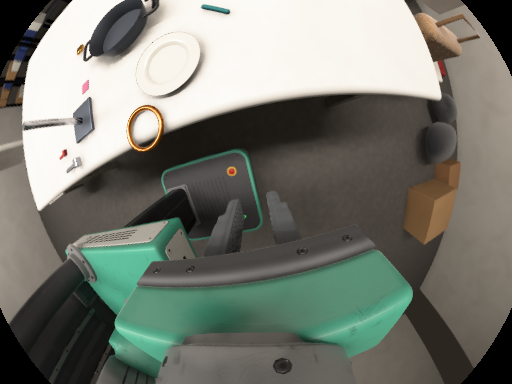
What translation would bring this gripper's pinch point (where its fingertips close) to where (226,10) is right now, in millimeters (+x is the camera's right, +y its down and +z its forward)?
(-58, -380, 9)

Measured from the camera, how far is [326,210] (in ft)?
3.930

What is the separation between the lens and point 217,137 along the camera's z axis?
1.032m

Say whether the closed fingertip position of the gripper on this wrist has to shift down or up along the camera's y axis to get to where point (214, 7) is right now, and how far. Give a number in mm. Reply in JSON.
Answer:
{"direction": "up", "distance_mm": 394}

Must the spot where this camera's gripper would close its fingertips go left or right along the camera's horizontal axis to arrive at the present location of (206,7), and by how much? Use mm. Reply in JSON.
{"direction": "left", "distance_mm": 102}

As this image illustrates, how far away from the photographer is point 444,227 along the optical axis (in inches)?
35.80

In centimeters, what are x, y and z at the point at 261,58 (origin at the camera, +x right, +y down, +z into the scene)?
(1.0, -24.8, 24.6)

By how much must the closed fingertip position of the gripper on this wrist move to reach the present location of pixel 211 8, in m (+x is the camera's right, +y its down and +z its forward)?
(-0.091, -0.394, 0.006)

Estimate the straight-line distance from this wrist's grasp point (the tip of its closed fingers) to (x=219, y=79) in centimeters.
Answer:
24.3

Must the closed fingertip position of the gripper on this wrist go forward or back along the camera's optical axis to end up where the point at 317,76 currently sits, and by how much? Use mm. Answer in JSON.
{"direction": "forward", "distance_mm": 71}

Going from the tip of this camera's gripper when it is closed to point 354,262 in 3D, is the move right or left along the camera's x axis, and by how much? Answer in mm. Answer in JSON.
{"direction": "right", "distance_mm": 36}

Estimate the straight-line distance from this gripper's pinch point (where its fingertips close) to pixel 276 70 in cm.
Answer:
25.1

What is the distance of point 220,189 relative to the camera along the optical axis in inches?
34.51

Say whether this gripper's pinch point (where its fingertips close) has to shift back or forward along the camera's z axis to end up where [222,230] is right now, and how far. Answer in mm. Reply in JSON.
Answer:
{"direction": "back", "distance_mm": 65}

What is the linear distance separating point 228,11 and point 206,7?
53 mm

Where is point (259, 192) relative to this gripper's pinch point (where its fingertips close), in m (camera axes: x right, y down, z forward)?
(0.025, -0.011, 0.965)

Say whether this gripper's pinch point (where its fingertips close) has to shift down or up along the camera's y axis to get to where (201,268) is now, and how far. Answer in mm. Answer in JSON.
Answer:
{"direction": "down", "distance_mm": 19}

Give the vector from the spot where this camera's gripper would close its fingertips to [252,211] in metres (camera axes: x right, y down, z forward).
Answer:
(-0.018, 0.091, 0.731)
